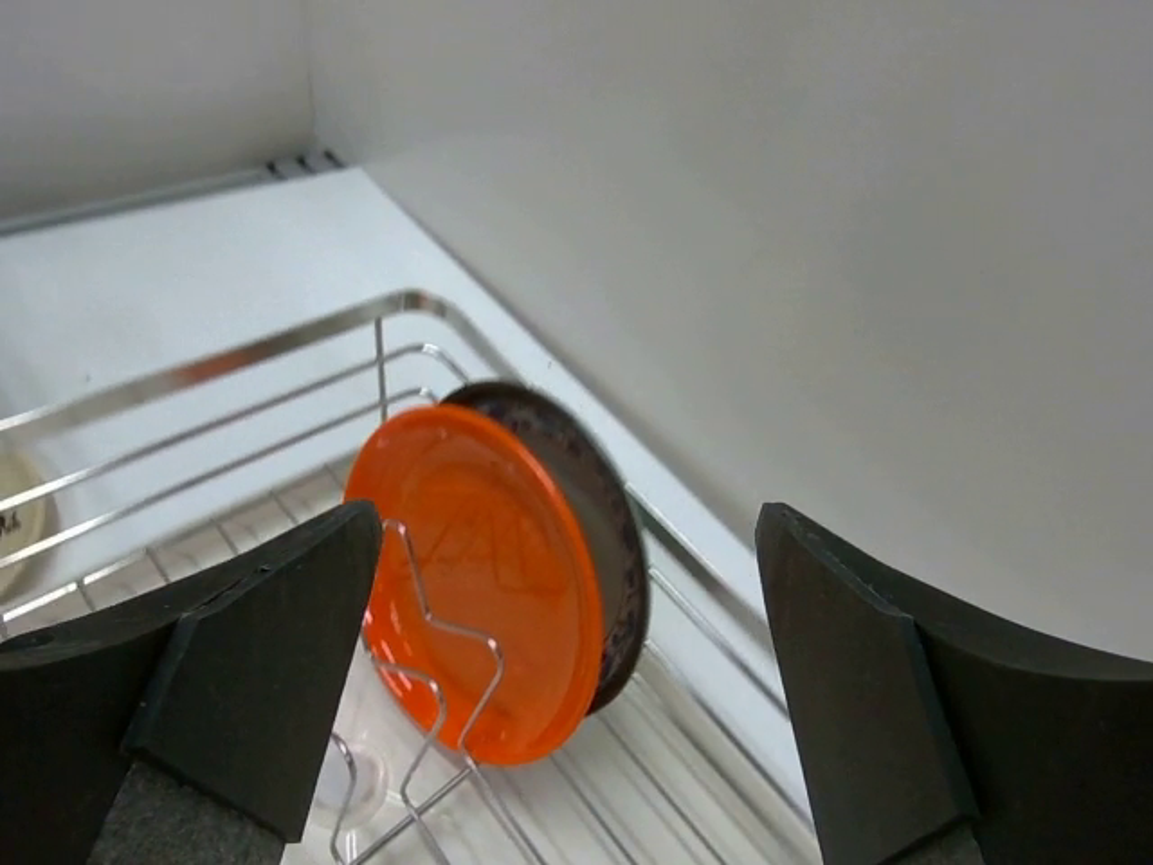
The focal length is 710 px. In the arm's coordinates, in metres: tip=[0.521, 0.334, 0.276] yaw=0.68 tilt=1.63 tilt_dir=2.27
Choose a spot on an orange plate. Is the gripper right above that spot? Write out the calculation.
Orange plate: at (494, 530)
Where the gripper would land: (455, 815)
Gap right in the image ≈ -0.006 m (measured in the arm's xy plane; from this camera angle, the point appears right of the landing spot)
Gap up in the image ≈ 0.073 m
Image right, in the arm's axes = (cos(yaw), sin(yaw)) = (cos(0.68), sin(0.68)) = (0.778, 0.629)
Image up, in the arm's axes = (-sin(yaw), cos(yaw)) = (-0.629, 0.778)
Move = gap right · image right + gap up · image up = -0.006 · (0.778, 0.629) + 0.073 · (-0.629, 0.778) = (-0.051, 0.053) m
Goal = tip + move = (0.521, 0.334) + (-0.051, 0.053) = (0.470, 0.387) m
Distance to move = √((-0.051)² + 0.053²) = 0.074 m
Lined up (within 0.02 m)? 0.074 ≥ 0.02, so no
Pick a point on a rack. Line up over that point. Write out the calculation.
Rack: at (654, 783)
Where the gripper would land: (455, 815)
Gap right in the image ≈ 0.093 m
Gap up in the image ≈ 0.021 m
Image right, in the arm's axes = (cos(yaw), sin(yaw)) = (cos(0.68), sin(0.68)) = (0.778, 0.629)
Image up, in the arm's axes = (-sin(yaw), cos(yaw)) = (-0.629, 0.778)
Move = gap right · image right + gap up · image up = 0.093 · (0.778, 0.629) + 0.021 · (-0.629, 0.778) = (0.059, 0.075) m
Goal = tip + move = (0.521, 0.334) + (0.059, 0.075) = (0.580, 0.409) m
Distance to move = √(0.059² + 0.075²) = 0.095 m
Lined up to begin with (within 0.02 m)? 0.095 ≥ 0.02, so no
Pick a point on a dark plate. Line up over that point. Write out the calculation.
Dark plate: at (543, 424)
Where the gripper would land: (455, 815)
Gap right in the image ≈ 0.005 m
Gap up in the image ≈ 0.101 m
Image right, in the arm's axes = (cos(yaw), sin(yaw)) = (cos(0.68), sin(0.68)) = (0.778, 0.629)
Image up, in the arm's axes = (-sin(yaw), cos(yaw)) = (-0.629, 0.778)
Move = gap right · image right + gap up · image up = 0.005 · (0.778, 0.629) + 0.101 · (-0.629, 0.778) = (-0.060, 0.082) m
Goal = tip + move = (0.521, 0.334) + (-0.060, 0.082) = (0.461, 0.416) m
Distance to move = √((-0.060)² + 0.082²) = 0.102 m
Lined up to begin with (within 0.02 m)? 0.102 ≥ 0.02, so no
